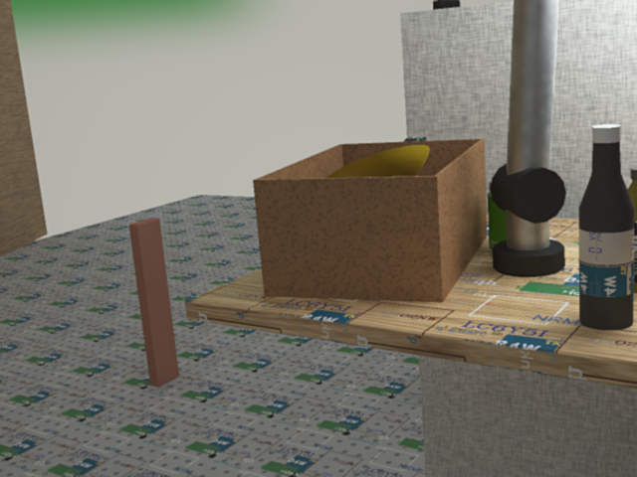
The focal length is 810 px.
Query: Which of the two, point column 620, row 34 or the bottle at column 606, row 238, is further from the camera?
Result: Point column 620, row 34.
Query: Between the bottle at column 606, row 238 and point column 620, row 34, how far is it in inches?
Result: 27.7 inches.
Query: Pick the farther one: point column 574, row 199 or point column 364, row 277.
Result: Point column 574, row 199.
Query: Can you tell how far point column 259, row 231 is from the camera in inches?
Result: 45.3 inches.
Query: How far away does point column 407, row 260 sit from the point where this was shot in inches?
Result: 42.7 inches.
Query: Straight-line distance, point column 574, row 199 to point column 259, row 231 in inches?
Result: 28.6 inches.
